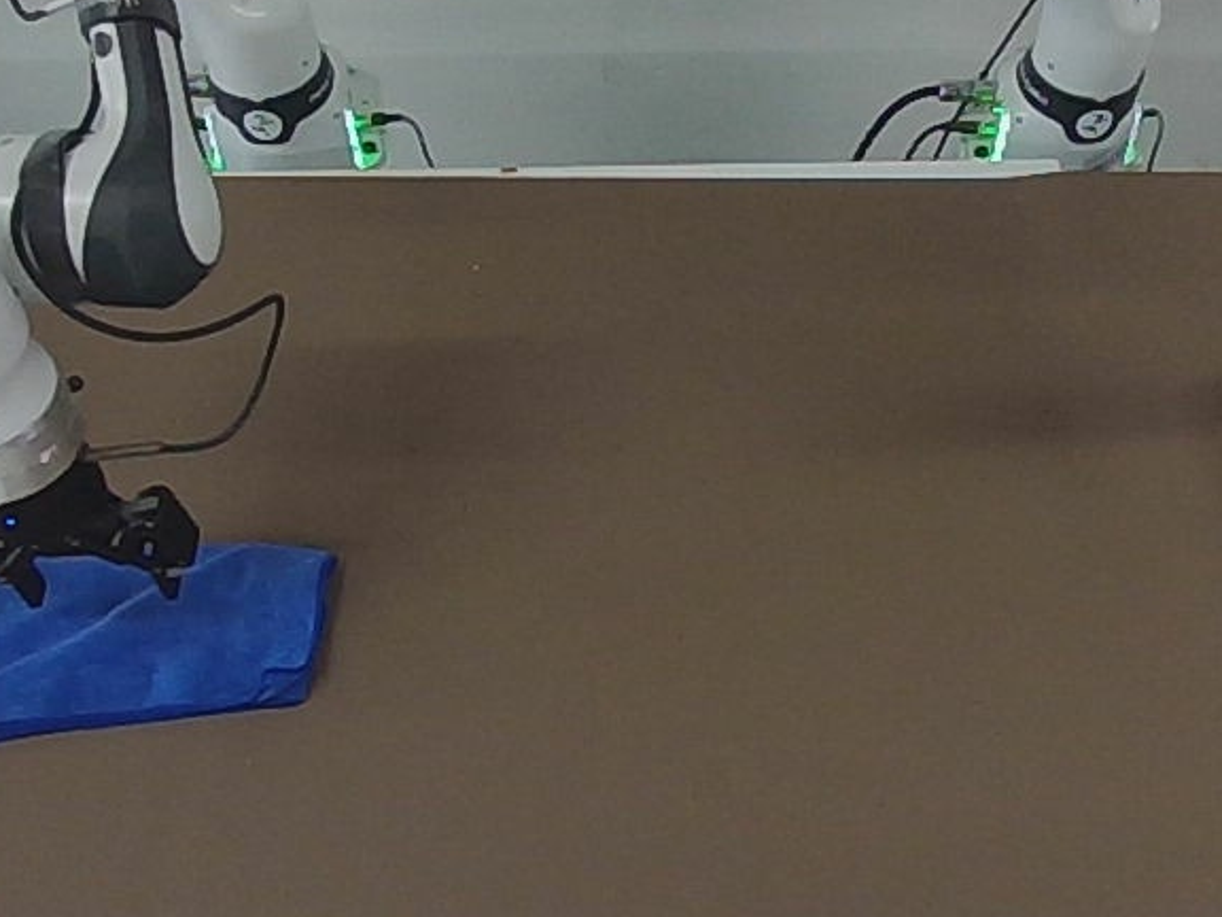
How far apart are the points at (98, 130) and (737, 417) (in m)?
0.543
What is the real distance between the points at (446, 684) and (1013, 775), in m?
0.406
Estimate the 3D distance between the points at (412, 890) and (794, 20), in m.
1.378
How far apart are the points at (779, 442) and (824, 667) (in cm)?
20.3
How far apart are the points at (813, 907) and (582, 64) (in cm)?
137.6
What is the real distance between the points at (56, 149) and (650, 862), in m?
0.566
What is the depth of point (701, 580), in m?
0.993
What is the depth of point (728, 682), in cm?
94.4
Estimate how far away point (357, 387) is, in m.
1.097
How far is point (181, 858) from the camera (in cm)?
86.3
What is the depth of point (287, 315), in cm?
114.3
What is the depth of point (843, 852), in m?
0.874
